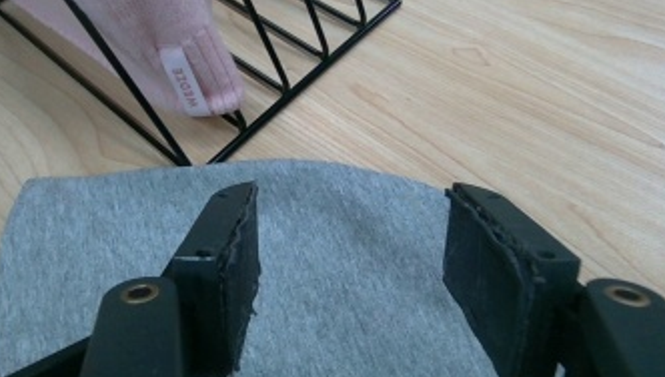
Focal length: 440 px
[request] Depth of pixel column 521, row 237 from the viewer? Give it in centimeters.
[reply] About 7.9 cm
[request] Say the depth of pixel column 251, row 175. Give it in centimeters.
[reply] About 18.6 cm
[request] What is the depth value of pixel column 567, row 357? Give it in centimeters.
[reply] About 7.2 cm
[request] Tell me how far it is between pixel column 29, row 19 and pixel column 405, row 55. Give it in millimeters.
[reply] About 220 mm
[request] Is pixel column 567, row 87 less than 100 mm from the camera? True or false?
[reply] False
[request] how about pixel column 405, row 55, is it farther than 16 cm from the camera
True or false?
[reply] True
